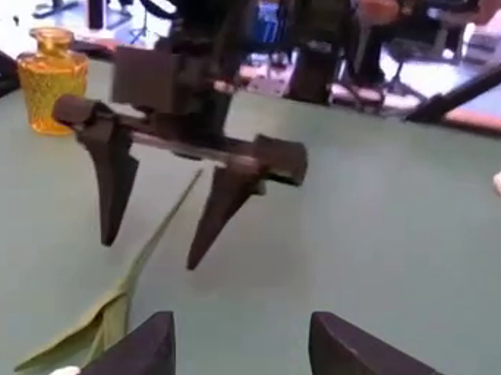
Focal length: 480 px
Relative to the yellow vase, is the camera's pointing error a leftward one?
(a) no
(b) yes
(a) no

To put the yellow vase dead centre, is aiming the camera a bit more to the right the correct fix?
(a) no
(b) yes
(a) no

